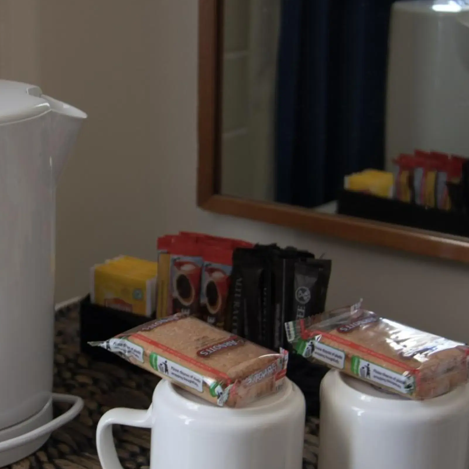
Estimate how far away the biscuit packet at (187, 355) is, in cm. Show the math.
Opposite edges: (89, 343), (285, 372)
Actual span ≈ 13.2 cm
Apparent span = √((285 − 89)² + (372 − 343)²) = 198 px
Focal length ≈ 910 px
Depth = focal length × actual span ÷ apparent span = 910 × 13.2 ÷ 198 = 60.7 cm
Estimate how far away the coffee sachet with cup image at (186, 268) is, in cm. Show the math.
Opposite edges: (183, 232), (183, 312)
Actual span ≈ 7.6 cm
Apparent span = 312 − 232 = 80 px
Depth = focal length × actual span ÷ apparent span = 910 × 7.6 ÷ 80 = 86.5 cm
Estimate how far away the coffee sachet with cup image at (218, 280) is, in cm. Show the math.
Opposite edges: (219, 244), (213, 325)
Actual span ≈ 7.5 cm
Apparent span = √((219 − 213)² + (325 − 244)²) = 81 px
Depth = focal length × actual span ÷ apparent span = 910 × 7.5 ÷ 81 = 84.3 cm
